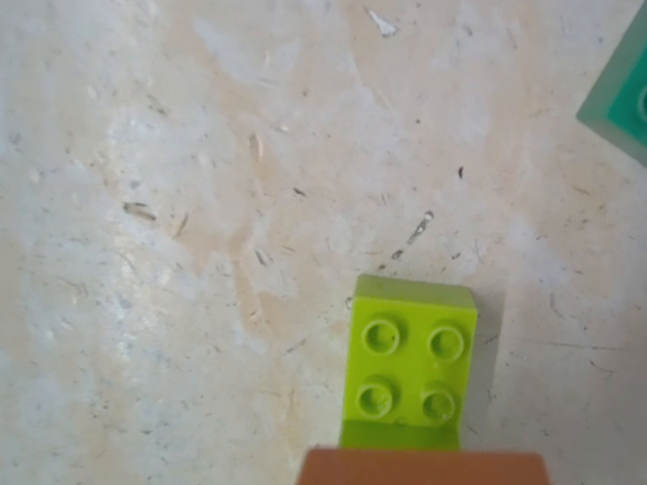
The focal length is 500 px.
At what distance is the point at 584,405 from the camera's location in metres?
0.14

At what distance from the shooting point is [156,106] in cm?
14.3

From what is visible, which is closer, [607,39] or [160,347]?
[607,39]

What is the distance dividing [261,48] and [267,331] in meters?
0.07

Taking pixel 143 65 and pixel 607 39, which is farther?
pixel 143 65

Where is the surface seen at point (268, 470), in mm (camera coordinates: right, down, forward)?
(-15, 66, 161)

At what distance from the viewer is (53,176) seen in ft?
0.50

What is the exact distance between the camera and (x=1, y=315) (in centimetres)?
16.2

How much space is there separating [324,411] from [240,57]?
0.10 meters

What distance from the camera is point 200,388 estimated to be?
0.16 metres

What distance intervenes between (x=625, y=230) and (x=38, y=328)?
16.9 centimetres

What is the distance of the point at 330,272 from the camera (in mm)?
145

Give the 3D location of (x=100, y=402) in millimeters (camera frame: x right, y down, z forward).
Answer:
(-63, 44, 164)

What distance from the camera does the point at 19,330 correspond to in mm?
162

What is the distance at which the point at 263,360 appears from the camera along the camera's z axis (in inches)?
6.04

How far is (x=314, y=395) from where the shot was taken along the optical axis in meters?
0.15

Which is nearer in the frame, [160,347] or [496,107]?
[496,107]

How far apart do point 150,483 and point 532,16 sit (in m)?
0.17

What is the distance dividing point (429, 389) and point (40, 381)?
11.4 centimetres

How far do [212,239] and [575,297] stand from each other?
0.343 feet

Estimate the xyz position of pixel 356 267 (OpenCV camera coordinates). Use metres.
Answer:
(0.011, 0.007, 0.143)
